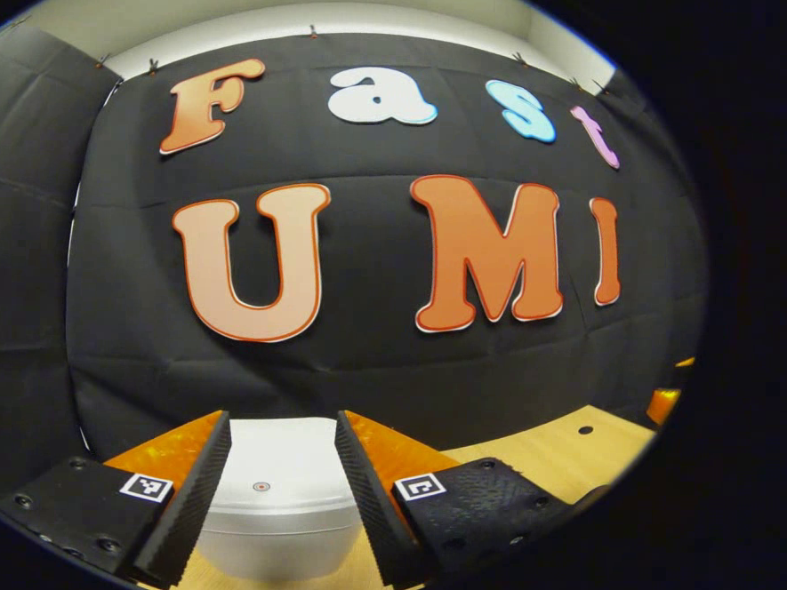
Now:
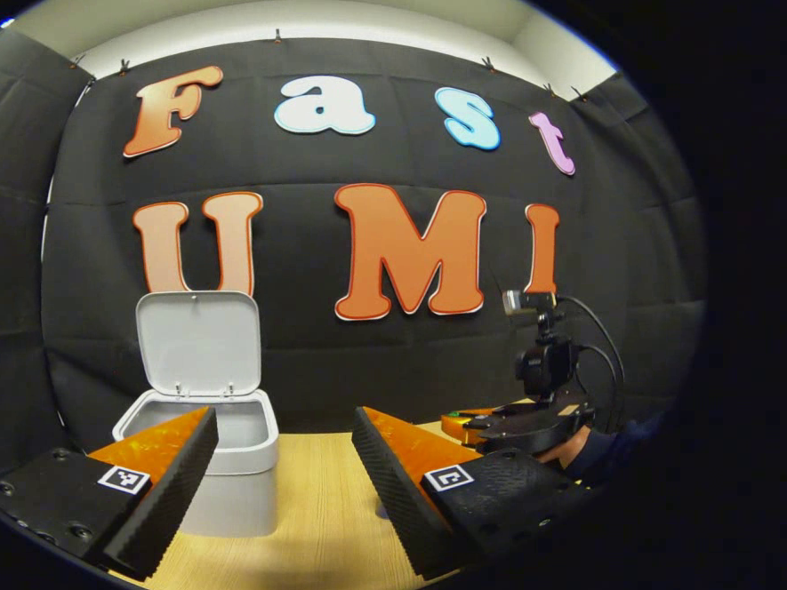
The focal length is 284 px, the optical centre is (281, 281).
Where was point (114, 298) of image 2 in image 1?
[149, 312]
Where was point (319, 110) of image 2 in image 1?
[376, 100]
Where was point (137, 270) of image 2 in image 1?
[177, 279]
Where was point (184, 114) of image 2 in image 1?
[226, 106]
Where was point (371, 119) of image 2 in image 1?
[432, 109]
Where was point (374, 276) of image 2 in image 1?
[458, 280]
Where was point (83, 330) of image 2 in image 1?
[113, 348]
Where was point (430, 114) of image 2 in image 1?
[487, 105]
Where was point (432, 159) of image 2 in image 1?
[499, 151]
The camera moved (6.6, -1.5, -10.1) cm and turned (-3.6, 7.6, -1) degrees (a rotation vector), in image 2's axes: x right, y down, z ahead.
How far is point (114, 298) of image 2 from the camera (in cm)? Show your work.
In image 1: (149, 312)
Lens distortion: too large to triangulate
Estimated depth: about 65.5 cm
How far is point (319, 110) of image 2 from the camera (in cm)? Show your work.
In image 1: (376, 100)
Lens distortion: too large to triangulate
Estimated depth: about 62.5 cm
